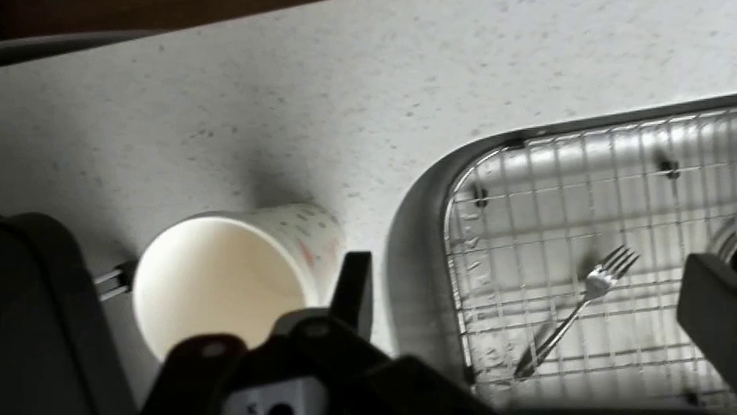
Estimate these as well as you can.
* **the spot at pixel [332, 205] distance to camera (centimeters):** 38.2
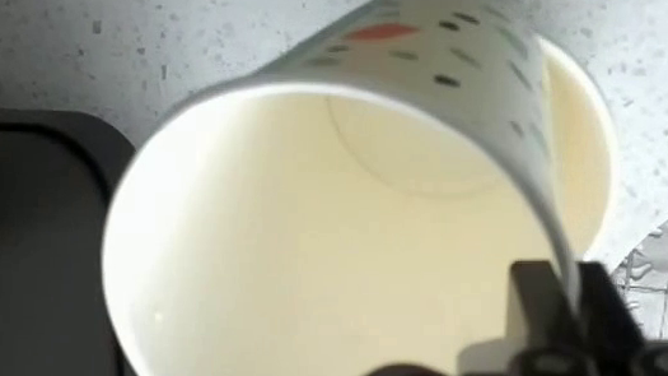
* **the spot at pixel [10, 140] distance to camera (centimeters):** 30.2
